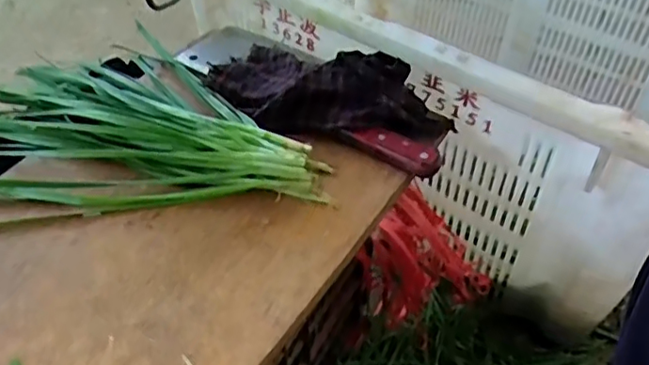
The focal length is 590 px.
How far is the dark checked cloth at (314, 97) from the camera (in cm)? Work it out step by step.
Edges: (202, 79), (455, 130)
True size ≈ 24.8 cm
Apparent size = √((455 − 202)² + (130 − 79)²) = 258 px
Depth = focal length × true size / apparent size = 590 × 24.8 / 258 = 56.7 cm
